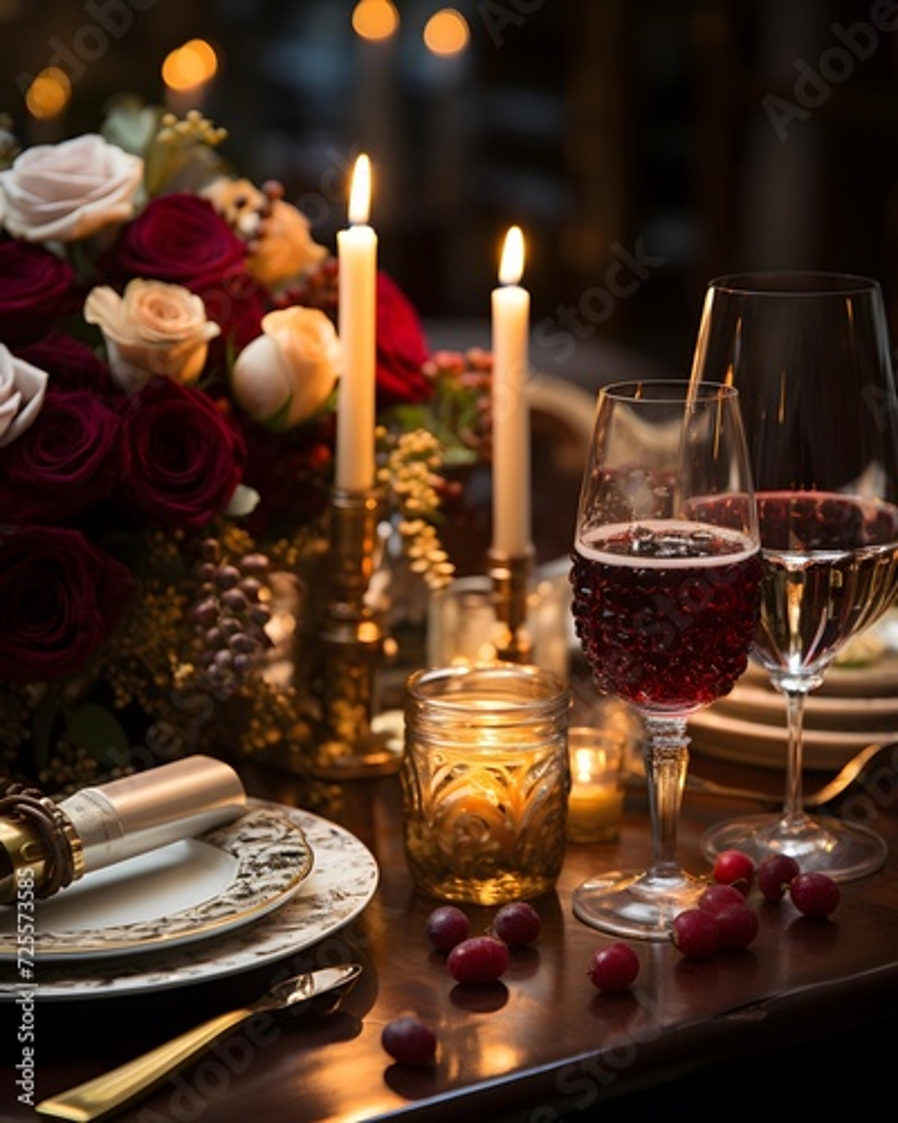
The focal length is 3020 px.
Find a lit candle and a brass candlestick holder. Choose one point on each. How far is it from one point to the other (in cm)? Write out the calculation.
Lit candle: at (355, 340), depth: about 119.7 cm
Brass candlestick holder: at (351, 645), depth: about 122.2 cm
Gap across the image: about 12.2 cm
Depth gap = 122.2 - 119.7 = 2.5 cm
Straight-line distance = sqrt(gap across the image^2 + depth gap^2) = sqrt(12.2^2 + 2.5^2) = 12.5 cm
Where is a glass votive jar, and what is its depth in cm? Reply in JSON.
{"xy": [486, 780], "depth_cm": 107.5}
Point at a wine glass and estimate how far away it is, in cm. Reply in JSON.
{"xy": [665, 605], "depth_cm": 103.6}
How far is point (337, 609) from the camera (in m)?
1.224
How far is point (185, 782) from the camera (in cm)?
105.9
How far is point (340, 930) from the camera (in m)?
1.038
